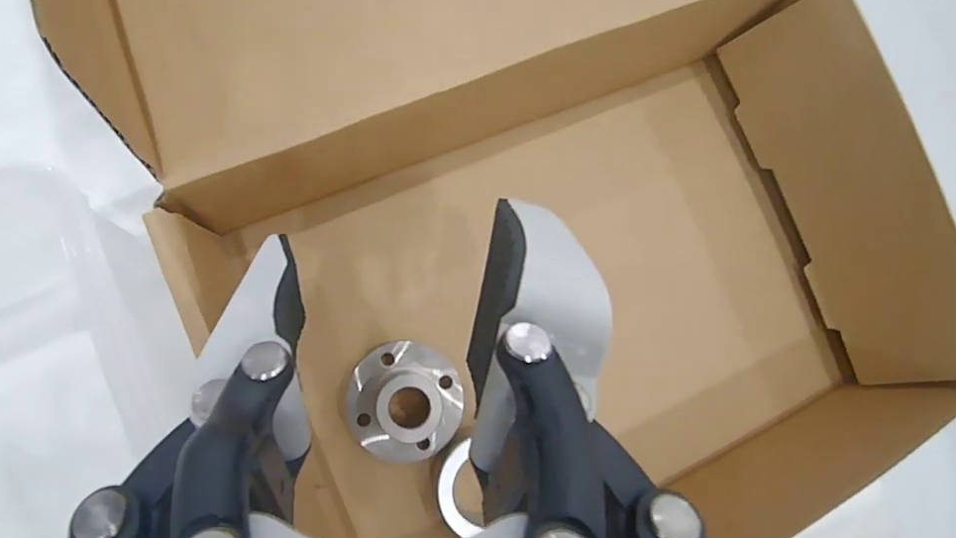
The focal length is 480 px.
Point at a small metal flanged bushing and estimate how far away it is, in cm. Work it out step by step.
Location: (403, 408)
Edge pixels: (404, 341), (404, 462)
Size in the image = 462 - 341 = 121 px
Physical size ≈ 5.4 cm
Distance = focal length * physical size / size in the image = 480 * 5.4 / 121 = 21.4 cm
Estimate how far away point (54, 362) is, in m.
0.222
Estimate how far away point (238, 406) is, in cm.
7.8
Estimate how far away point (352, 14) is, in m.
0.196
